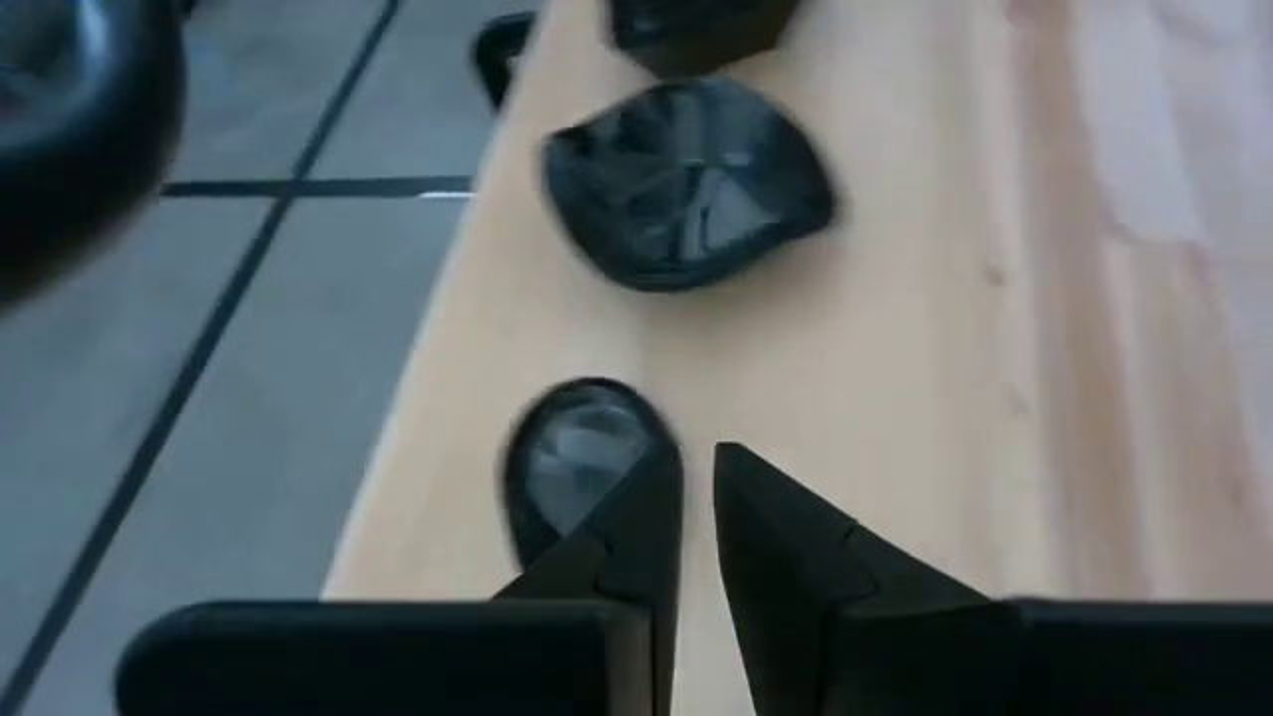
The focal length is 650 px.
How wide does the hand have to open to take the scalloped plate located at (687, 181) in centimeters? Just the number.
=> 8.4
Between the small round plate located at (581, 452) and the scalloped plate located at (687, 181), which is further from where the shot was taken?
=> scalloped plate
I'm wondering how far the small round plate located at (581, 452) is from the scalloped plate located at (687, 181). Report lengths in centimeters. Just the number.
=> 10.1
